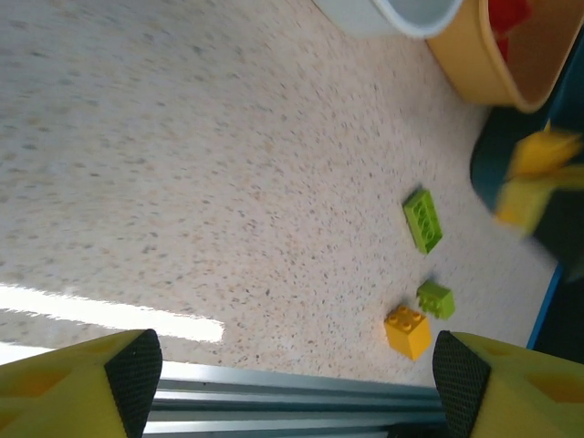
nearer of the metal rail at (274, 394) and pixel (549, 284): The metal rail at (274, 394).
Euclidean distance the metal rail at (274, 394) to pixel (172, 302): 142 mm.
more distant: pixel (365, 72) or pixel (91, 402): Pixel (365, 72).
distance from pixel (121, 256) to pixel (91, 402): 160 mm.
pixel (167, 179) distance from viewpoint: 216 mm.
